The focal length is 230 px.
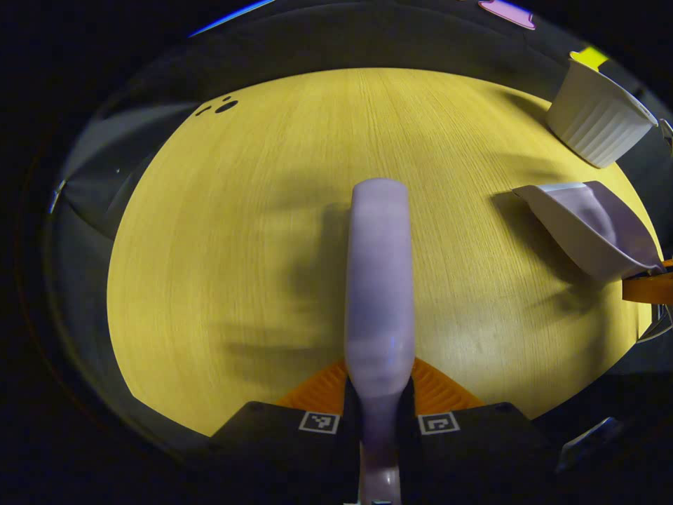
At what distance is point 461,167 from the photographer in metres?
0.20

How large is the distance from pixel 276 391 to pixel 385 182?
7.98 inches

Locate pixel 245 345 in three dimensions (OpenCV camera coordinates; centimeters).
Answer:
(-8.3, 8.9, 16.9)

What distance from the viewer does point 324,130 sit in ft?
0.80

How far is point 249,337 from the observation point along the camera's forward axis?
171mm

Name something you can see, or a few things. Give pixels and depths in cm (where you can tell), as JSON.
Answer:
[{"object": "dustpan", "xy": [591, 228]}, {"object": "yellow desktop", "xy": [265, 231], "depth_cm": 20.4}, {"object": "pale lilac broom", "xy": [378, 280], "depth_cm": 11.0}]

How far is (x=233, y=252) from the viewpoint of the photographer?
0.666 feet

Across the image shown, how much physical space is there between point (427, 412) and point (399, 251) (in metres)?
0.09

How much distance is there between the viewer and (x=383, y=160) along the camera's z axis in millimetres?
210

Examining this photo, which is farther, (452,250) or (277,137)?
(277,137)

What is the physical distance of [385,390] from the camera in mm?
89

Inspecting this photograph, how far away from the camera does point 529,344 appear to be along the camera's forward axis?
125 mm

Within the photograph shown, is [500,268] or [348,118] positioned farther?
[348,118]

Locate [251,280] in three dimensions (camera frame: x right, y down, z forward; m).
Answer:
(-0.077, 0.028, 0.189)

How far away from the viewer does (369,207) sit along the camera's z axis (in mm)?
130

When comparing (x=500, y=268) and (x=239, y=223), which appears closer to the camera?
(x=500, y=268)

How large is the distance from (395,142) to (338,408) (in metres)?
0.27

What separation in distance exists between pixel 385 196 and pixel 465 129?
0.712ft
